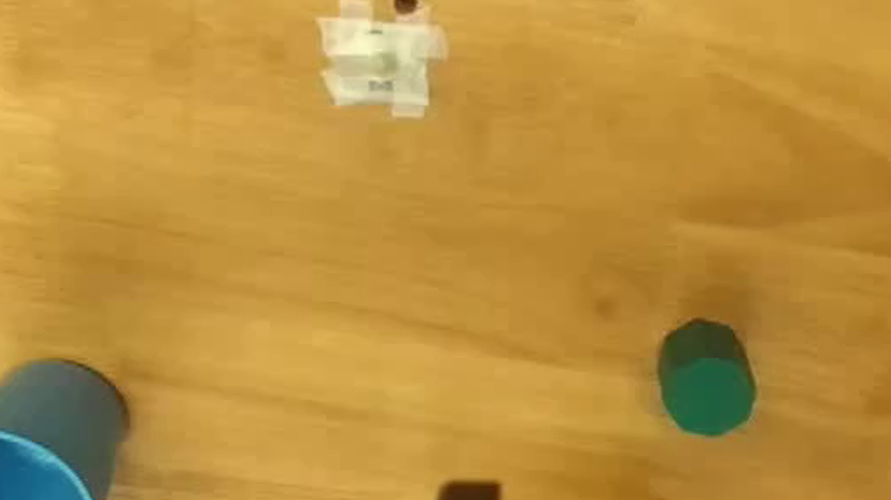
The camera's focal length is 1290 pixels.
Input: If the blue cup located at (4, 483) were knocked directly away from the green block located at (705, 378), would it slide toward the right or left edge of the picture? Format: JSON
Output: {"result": "left"}
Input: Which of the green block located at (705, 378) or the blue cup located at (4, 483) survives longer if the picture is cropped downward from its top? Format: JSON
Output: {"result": "the blue cup"}
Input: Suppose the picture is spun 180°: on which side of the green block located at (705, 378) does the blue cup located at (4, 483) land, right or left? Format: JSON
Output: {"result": "right"}
